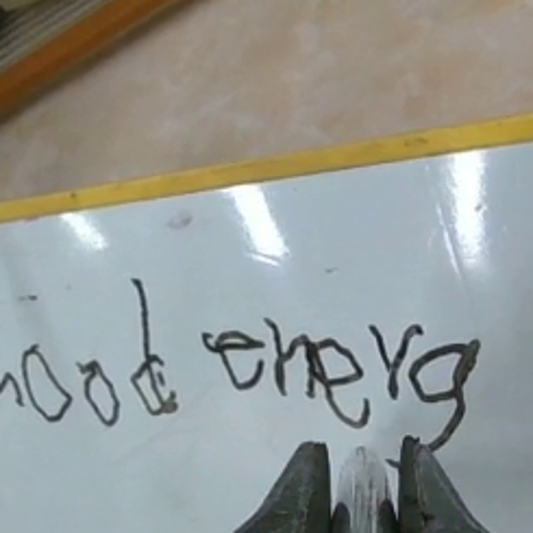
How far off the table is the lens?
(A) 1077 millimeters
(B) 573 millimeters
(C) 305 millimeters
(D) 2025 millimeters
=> C
